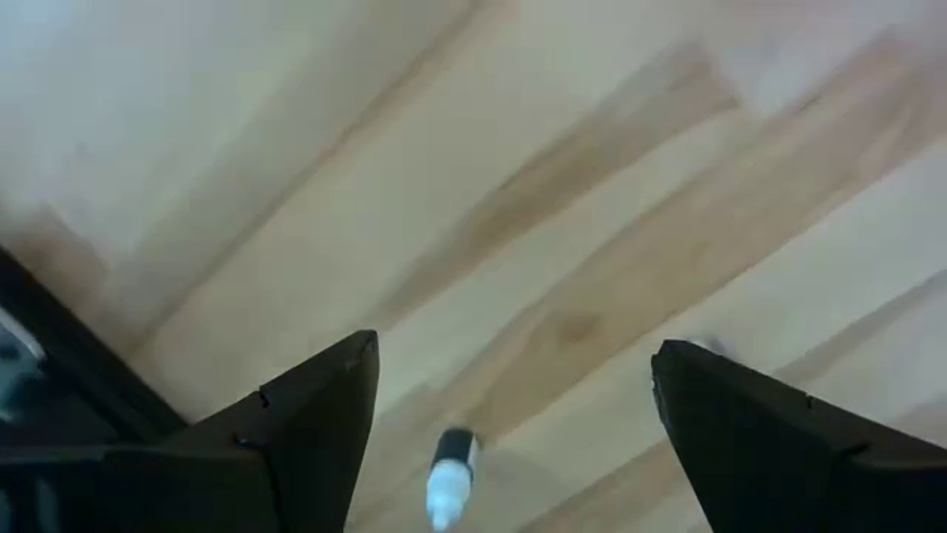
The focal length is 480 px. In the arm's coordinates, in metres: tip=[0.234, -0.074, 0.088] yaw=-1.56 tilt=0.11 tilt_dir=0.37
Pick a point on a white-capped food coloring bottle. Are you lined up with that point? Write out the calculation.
White-capped food coloring bottle: at (450, 477)
Spot straight below the gripper: (511, 264)
Gap right in the image ~ -0.025 m
Gap up in the image ~ -0.083 m
Image right, in the arm's axes = (cos(yaw), sin(yaw)) = (cos(-1.56), sin(-1.56)) = (0.011, -1.000)
Image up, in the arm's axes = (-sin(yaw), cos(yaw)) = (1.000, 0.011)
Move = gap right * image right + gap up * image up = -0.025 * (0.011, -1.000) + (-0.083) * (1.000, 0.011) = (-0.083, 0.024) m
Goal = tip + move = (0.234, -0.074) + (-0.083, 0.024) = (0.151, -0.050) m
Length of the move = sqrt((-0.083)**2 + 0.024**2) = 0.086 m
Lined up (within 0.02 m)? 0.086 >= 0.02, so no
